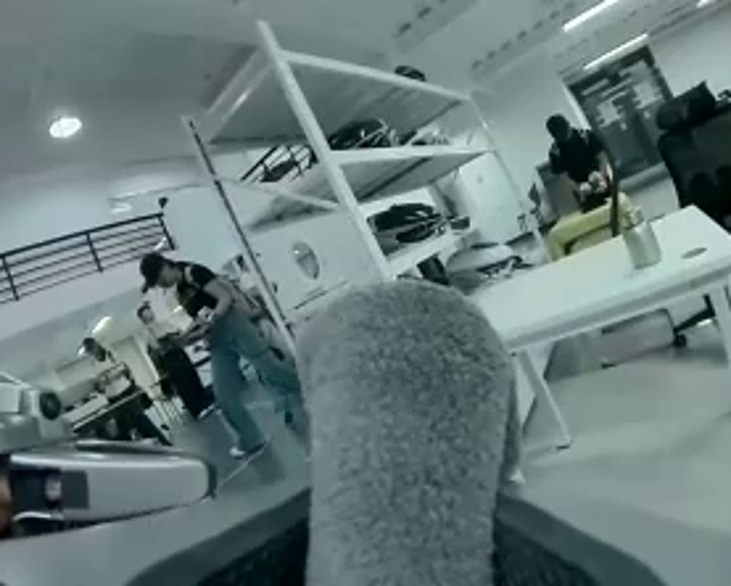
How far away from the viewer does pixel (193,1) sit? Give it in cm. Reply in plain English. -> From the viewpoint of this photo, pixel (193,1) is 198.7 cm away.
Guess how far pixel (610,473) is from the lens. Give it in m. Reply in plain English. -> The camera is separated from pixel (610,473) by 1.242 m.
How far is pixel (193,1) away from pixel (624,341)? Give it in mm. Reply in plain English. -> As the crow flies, pixel (193,1) to pixel (624,341) is 3286 mm.
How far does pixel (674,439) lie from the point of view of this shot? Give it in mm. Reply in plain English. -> Seen from the camera, pixel (674,439) lies at a depth of 1182 mm.
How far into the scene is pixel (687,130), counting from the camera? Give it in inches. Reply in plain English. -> In this image, the depth of pixel (687,130) is roughly 61.5 in.
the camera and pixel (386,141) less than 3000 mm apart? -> yes
